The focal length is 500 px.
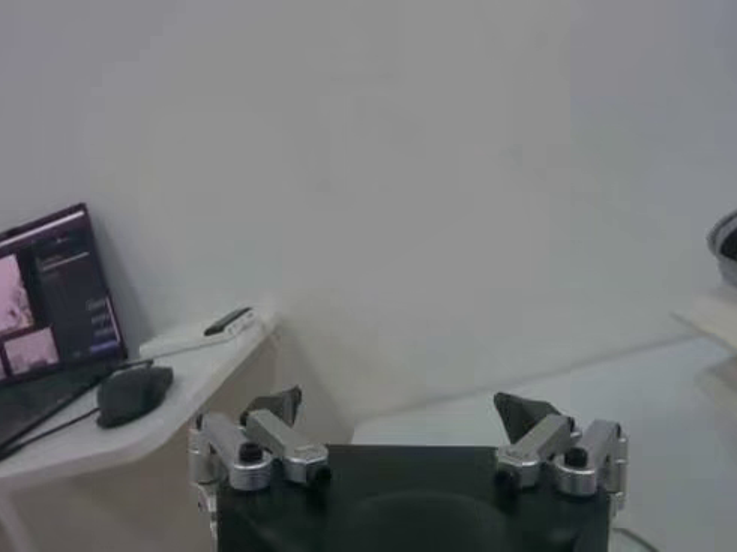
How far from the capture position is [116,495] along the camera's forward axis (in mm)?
924

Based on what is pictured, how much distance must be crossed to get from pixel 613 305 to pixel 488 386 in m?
0.210

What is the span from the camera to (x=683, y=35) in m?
0.584

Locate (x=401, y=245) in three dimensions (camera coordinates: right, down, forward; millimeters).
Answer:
(48, -44, 711)

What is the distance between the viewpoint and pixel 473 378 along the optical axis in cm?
73.4

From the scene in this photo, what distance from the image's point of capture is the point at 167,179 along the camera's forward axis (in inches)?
29.74

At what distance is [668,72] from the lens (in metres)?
0.596

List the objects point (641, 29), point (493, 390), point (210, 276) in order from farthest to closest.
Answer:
point (210, 276) > point (493, 390) > point (641, 29)

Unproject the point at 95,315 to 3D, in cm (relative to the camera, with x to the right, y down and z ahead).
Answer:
(-43.3, 6.3, 78.9)

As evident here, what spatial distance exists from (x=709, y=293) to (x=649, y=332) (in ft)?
1.199

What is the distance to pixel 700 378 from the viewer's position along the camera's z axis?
0.367 metres

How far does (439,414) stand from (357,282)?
0.740 feet

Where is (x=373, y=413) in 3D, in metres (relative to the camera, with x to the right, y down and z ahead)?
(0.008, 0.217, 0.780)

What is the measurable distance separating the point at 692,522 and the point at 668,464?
0.241ft

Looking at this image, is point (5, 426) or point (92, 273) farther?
point (92, 273)

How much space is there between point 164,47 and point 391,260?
44.5 cm

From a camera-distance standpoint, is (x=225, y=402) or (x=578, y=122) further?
(x=225, y=402)

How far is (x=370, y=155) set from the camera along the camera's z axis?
2.267ft

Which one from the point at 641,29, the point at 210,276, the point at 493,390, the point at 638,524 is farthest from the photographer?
the point at 210,276

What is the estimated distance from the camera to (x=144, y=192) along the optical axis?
30.21 inches

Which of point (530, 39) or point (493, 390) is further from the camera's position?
point (493, 390)

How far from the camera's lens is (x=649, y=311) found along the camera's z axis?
0.665 meters

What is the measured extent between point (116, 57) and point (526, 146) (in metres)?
0.601
